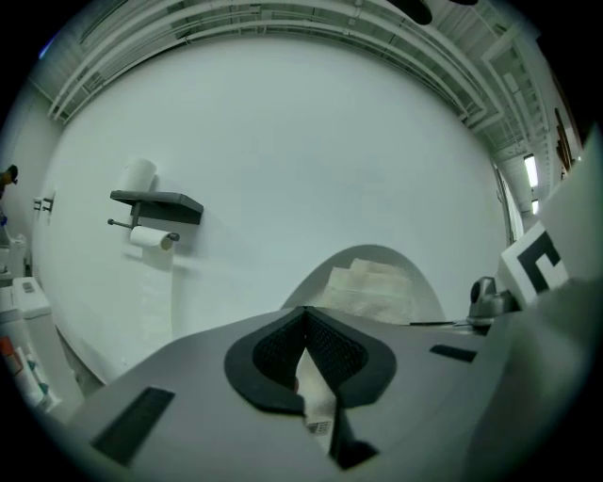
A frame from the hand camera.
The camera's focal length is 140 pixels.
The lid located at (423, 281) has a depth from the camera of 7.7 inches.
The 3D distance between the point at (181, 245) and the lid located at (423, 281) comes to 20.6 inches.
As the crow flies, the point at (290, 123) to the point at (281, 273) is 17.1 inches.
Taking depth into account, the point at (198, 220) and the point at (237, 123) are 12.4 inches apart.
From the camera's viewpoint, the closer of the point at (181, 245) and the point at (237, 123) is the point at (181, 245).
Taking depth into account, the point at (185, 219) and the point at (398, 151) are 27.6 inches apart.
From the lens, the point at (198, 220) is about 11.9 inches away.
